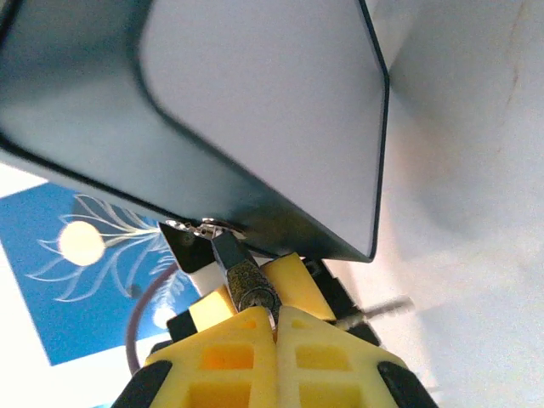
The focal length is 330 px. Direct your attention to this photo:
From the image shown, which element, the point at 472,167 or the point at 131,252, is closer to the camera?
the point at 472,167

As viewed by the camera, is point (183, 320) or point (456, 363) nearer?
point (183, 320)

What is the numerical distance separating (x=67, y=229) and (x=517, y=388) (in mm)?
833

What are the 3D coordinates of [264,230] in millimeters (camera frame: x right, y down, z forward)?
(-2, 12, 137)

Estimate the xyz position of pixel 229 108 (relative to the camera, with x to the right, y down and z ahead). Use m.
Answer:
(-0.010, -0.024, 0.083)

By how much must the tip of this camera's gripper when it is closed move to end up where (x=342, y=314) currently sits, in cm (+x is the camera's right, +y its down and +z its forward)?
(3.9, 2.8, 9.1)

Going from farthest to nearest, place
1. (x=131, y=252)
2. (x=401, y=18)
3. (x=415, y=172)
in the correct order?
(x=131, y=252), (x=415, y=172), (x=401, y=18)

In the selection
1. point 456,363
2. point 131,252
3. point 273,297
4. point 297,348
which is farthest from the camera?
point 131,252

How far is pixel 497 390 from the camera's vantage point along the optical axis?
0.20 m

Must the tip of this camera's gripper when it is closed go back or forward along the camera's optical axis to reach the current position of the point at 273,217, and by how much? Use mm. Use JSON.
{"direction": "forward", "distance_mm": 24}

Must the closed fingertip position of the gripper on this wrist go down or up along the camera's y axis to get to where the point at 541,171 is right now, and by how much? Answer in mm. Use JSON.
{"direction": "up", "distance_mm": 45}

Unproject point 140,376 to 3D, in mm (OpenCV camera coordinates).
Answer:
(-23, 31, 59)

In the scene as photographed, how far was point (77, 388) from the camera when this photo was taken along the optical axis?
2.620 feet

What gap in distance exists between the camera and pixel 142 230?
2.474 feet

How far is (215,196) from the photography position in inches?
4.10

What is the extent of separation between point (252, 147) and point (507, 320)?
0.16m

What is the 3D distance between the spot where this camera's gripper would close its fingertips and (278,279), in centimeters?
3.3

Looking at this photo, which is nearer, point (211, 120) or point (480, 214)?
point (211, 120)

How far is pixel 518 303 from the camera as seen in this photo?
5.92 inches

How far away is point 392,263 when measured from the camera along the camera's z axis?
353mm

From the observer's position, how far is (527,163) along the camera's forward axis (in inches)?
4.69

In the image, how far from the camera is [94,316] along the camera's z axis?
2.556ft

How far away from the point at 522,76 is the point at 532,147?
0.02 m

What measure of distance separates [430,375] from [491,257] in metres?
0.24

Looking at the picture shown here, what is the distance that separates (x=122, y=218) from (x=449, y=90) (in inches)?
28.95

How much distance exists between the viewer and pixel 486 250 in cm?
16.3

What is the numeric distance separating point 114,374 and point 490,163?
0.91 metres
